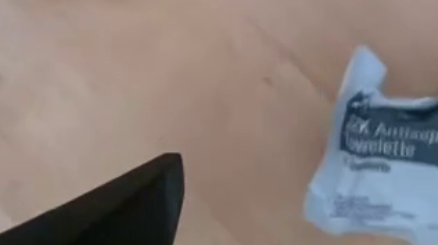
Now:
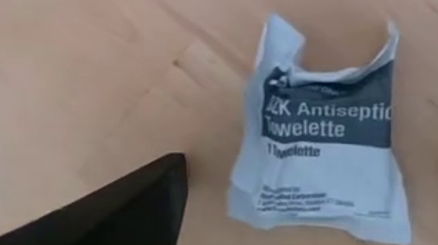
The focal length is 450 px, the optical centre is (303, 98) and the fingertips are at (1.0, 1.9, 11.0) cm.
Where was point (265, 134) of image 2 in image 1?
[343, 149]
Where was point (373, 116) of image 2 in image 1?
out of view
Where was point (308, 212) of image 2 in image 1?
[375, 221]
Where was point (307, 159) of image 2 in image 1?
[378, 174]
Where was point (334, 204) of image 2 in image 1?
[399, 216]
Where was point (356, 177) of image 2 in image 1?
[420, 193]
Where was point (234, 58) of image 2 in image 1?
[319, 80]
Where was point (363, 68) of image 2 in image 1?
[436, 98]
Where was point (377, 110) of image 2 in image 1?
out of view
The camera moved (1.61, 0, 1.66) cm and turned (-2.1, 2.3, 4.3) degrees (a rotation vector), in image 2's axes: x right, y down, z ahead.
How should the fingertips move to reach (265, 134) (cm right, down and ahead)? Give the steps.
In image 1: (343, 149)
Lens distortion: small
Without the rotation = (343, 149) rotated by (2.1, -2.3, -4.3) degrees = (328, 130)
Disparity in x = 328 − 265 = 63 px
Pixels from centre = 328 − 303 = 25 px
Depth = (focal length × move right − pixels from centre × move ahead) ÷ disparity = (450 × 1.61 − 25 × 1.66) ÷ 63 = (724.5 − 41.5) ÷ 63 = 683 ÷ 63 = 10.8 cm
Right of the camera = (x − centre x) × depth ÷ focal length = (265 − 303) × 10.8 ÷ 450 = -0.9 cm
Down from the camera = (y − centre y) × depth ÷ focal length = (134 − 98) × 10.8 ÷ 450 = 0.9 cm
From the fingertips = (right, down, depth) − fingertips = (-0.9, 0.9, 10.8) − (1.0, 1.9, 11.0) = (-1.9, -1.0, -0.2) cm
Is that point where the fingertips would close? maybe
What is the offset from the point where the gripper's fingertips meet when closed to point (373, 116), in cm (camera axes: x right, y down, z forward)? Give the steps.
In image 1: out of view, so can't triangulate
Estimated depth ≈ 10.3 cm
Right of the camera = (x − centre x) × depth ÷ focal length = (373 − 303) × 10.3 ÷ 450 = 1.6 cm
Down from the camera = (y − centre y) × depth ÷ focal length = (116 − 98) × 10.3 ÷ 450 = 0.4 cm
From the fingertips = (right, down, depth) − fingertips = (1.6, 0.4, 10.3) − (1.0, 1.9, 11.0) = (0.6, -1.5, -0.7) cm
Is that point where the fingertips would close? maybe
